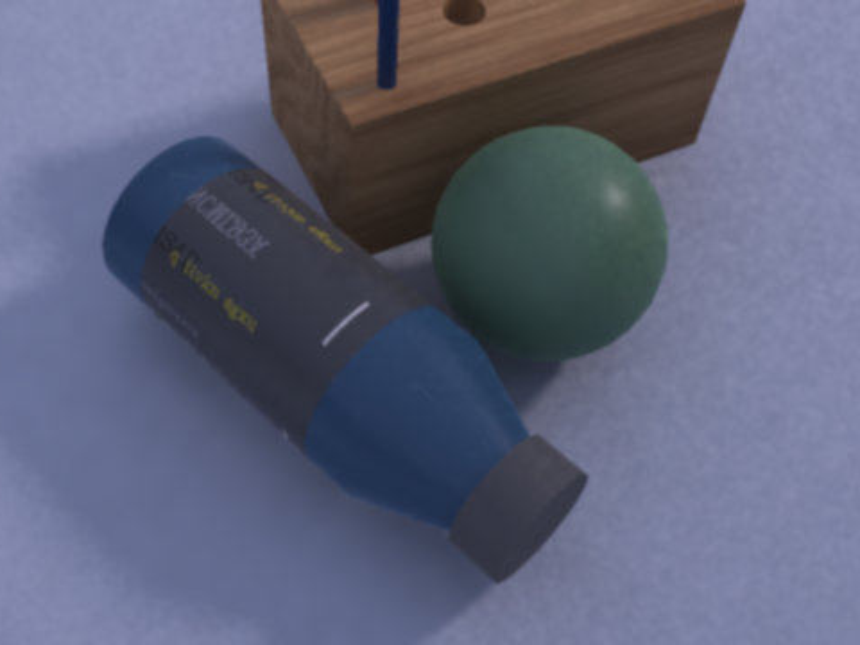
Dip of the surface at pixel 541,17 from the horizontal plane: 0 deg
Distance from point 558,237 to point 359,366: 2 inches
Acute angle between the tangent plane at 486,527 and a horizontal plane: 52 deg
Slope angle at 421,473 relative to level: 53 deg
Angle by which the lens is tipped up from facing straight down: 34 deg
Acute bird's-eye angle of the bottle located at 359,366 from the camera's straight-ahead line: 51 deg
